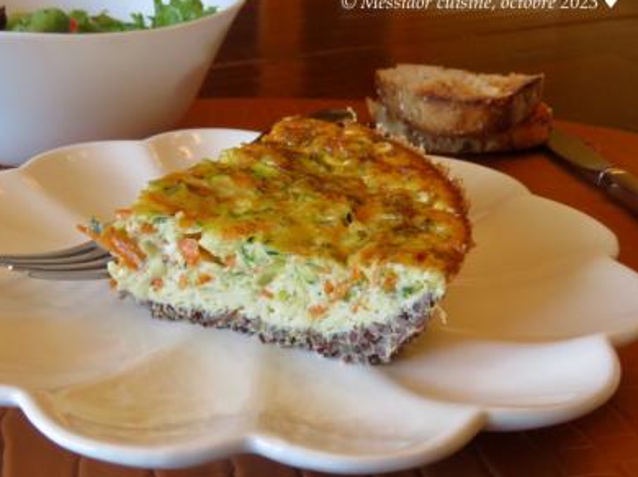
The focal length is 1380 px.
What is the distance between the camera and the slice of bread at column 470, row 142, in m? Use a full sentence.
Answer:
The slice of bread at column 470, row 142 is at a depth of 0.640 metres.
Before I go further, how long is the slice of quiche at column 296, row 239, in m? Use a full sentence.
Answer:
Physically, the slice of quiche at column 296, row 239 is about 0.121 metres in length.
